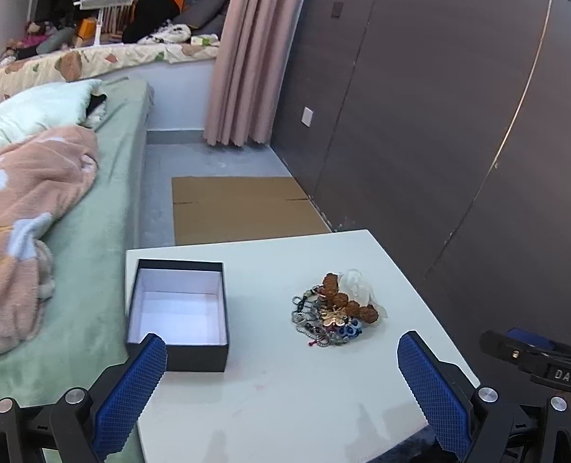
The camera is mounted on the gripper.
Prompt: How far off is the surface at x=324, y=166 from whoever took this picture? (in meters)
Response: I'd say 1.370 meters.

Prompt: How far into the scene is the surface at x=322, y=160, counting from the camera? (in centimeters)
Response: The depth is 138.6 centimeters.

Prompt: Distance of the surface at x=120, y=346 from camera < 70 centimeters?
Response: Yes

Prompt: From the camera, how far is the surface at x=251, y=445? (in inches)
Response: Roughly 9.1 inches from the viewpoint.

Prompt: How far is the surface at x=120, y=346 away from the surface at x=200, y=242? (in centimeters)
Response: approx 82.9 centimeters

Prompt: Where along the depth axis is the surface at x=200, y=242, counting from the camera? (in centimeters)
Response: Close to 109.9 centimeters.

